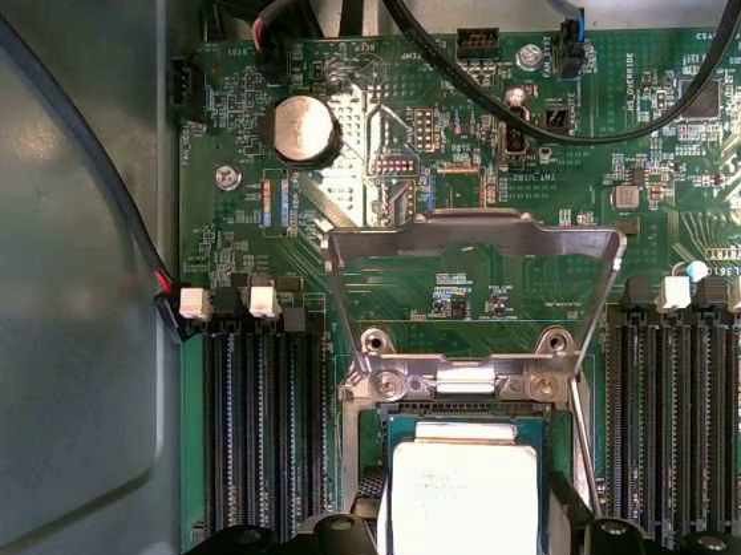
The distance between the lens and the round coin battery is 16 cm.
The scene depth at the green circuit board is 16 cm.
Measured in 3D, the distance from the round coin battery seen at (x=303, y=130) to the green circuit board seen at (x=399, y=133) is 3 cm.
